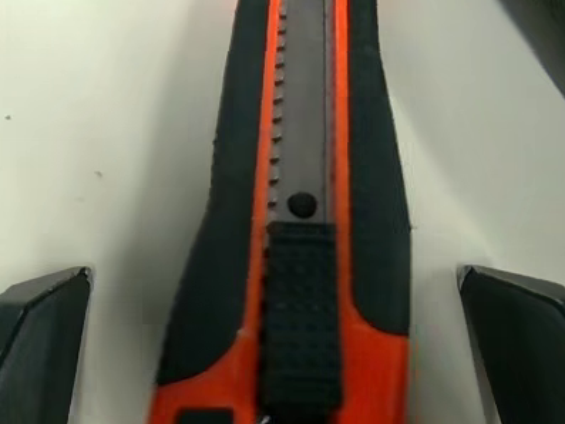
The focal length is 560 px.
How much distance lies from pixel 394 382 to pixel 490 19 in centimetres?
9.7

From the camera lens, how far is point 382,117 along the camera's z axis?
93 millimetres

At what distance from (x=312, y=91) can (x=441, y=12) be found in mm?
53

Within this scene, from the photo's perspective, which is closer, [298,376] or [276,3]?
[298,376]

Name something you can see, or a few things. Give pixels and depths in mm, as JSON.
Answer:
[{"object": "knife", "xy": [296, 242], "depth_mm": 81}]

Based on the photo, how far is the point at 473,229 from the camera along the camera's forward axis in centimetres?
11.1

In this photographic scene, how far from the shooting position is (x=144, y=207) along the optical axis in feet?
0.350

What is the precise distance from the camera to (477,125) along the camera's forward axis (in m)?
0.122

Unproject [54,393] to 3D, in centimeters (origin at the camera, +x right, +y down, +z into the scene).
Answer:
(-3.4, 2.7, 7.9)

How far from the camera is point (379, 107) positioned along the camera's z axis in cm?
9.4

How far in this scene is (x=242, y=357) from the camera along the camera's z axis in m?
0.071

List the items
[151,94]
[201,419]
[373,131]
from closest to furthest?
1. [201,419]
2. [373,131]
3. [151,94]

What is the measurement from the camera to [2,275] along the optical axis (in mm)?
98

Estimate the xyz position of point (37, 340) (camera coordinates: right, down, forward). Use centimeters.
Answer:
(-3.4, 1.8, 7.3)

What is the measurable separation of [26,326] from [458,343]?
0.236ft

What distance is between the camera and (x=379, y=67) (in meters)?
0.098

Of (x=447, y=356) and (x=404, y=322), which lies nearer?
(x=404, y=322)
